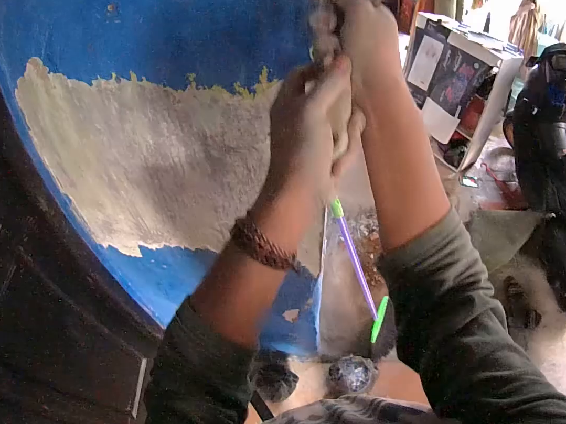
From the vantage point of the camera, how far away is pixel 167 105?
409 mm

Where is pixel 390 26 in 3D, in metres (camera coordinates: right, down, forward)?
(0.082, -0.149, 0.218)

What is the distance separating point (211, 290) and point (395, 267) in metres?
0.163

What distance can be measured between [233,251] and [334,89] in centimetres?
14.4

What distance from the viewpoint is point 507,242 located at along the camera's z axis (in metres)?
1.421

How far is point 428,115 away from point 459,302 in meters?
1.969

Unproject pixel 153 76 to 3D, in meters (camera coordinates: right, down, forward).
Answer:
(-0.179, -0.169, 0.377)

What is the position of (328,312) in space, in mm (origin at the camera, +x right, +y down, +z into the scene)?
(204, 488, 1506)

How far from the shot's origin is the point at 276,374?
113.3 centimetres

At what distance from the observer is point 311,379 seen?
1.237 m

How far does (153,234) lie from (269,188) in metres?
0.519

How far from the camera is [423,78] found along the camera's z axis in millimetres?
1841

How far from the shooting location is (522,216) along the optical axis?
1354 mm

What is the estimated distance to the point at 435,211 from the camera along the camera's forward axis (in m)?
0.255

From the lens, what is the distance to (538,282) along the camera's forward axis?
4.327ft

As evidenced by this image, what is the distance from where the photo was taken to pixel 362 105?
24.5cm

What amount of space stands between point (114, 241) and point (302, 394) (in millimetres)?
934
